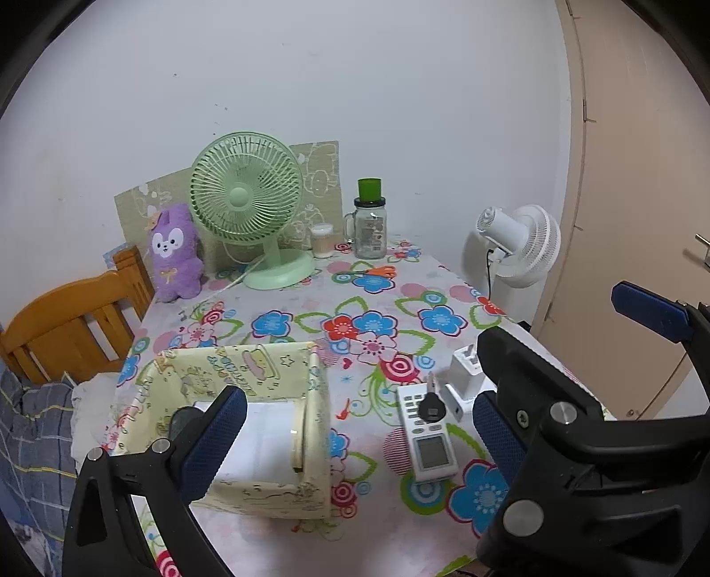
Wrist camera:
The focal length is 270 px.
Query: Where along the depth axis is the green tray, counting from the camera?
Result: not visible
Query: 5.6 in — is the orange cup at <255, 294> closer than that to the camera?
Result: not found
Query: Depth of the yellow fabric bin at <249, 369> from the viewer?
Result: 10.7 in
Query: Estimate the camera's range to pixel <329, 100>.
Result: 20.2 in
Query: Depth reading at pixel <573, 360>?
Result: 42.1 in
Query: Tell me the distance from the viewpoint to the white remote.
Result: 9.9 in
